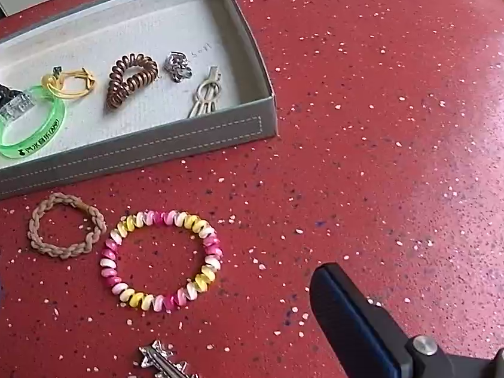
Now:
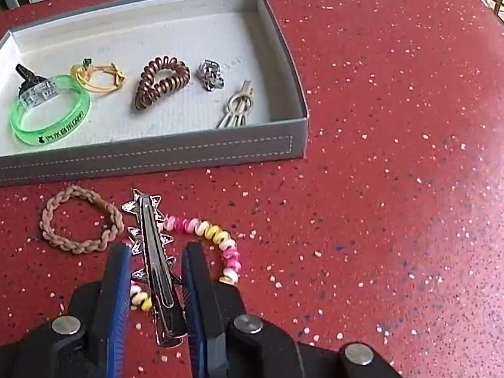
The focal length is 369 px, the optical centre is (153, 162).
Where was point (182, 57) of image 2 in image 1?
[149, 52]
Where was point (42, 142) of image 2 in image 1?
[23, 154]
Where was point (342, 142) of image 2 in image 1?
[315, 115]
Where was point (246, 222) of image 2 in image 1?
[224, 208]
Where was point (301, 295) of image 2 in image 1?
[285, 274]
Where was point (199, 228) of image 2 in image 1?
[178, 219]
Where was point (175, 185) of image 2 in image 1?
[152, 180]
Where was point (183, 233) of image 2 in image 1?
[164, 226]
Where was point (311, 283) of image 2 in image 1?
[294, 261]
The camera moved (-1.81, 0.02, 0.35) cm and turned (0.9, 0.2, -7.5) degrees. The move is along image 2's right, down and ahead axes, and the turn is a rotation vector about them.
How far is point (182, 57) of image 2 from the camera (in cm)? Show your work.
Same point in image 1: (149, 52)
Lens distortion: small
Corrected for the turn = (149, 52) rotated by (-0.9, -0.2, 7.5) degrees = (162, 59)
Shift in x = 162 - 182 = -20 px
Pixels from centre = 162 - 153 = 9 px
Depth = (focal length * move right - pixels from centre * move ahead) / shift = (369 * (-1.81) - 9 * 0.35) / (-20) = (-667.89 - 3.15) / (-20) = -671.04 / (-20) = 33.6 cm
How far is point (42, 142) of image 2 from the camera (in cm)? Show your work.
Same point in image 1: (23, 154)
Lens distortion: too large to triangulate
Depth: about 29.4 cm
